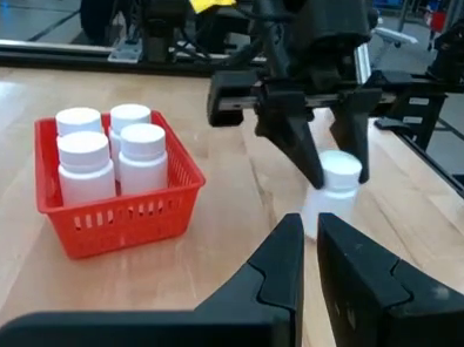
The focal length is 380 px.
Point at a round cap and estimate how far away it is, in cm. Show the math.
Pixel: (341, 164)
Opposite edges: (323, 169), (361, 169)
Size in pixels = 361 - 323 = 38 px
True size: about 3.1 cm
Depth = focal length * true size / size in pixels = 380 * 3.1 / 38 = 31.0 cm
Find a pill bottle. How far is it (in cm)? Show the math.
Pixel: (333, 199)
Opposite edges: (307, 189), (354, 202)
Size in pixels = sqrt((354 - 307)^2 + (202 - 189)^2) = 49 px
True size: about 3.9 cm
Depth = focal length * true size / size in pixels = 380 * 3.9 / 49 = 30.2 cm
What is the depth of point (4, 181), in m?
0.351
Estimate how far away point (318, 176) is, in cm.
29.7
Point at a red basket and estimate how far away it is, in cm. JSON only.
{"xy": [126, 220], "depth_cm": 28.0}
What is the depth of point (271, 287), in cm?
6.4
